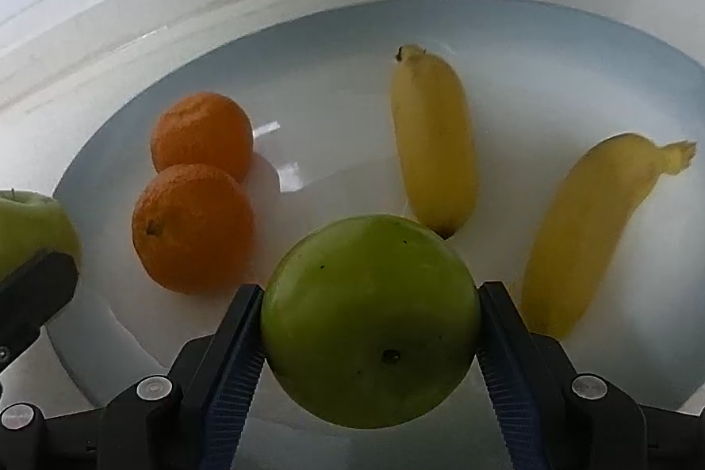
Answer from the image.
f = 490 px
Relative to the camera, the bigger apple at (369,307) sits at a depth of 9.4 centimeters.
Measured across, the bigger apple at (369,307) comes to 4.7 centimeters.
